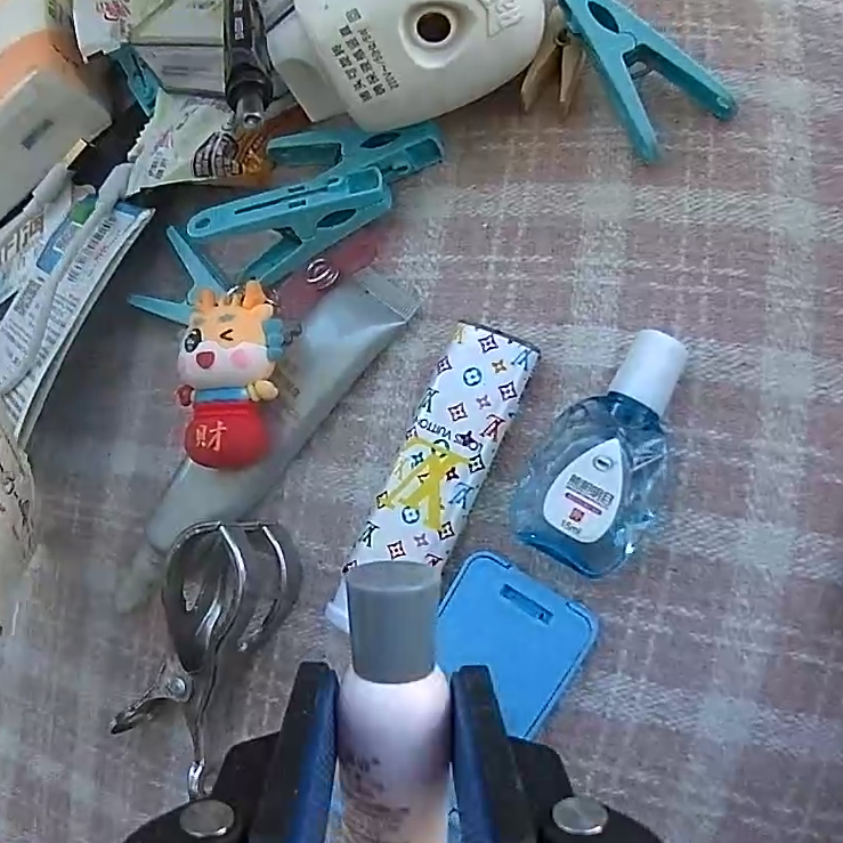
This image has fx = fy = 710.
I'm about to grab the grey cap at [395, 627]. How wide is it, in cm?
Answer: 1.3 centimeters
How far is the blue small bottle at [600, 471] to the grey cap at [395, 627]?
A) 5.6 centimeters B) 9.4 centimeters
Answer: A)
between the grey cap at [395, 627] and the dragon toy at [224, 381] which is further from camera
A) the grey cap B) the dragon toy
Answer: B)
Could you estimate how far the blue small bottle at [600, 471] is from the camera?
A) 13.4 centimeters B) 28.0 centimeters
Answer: A)
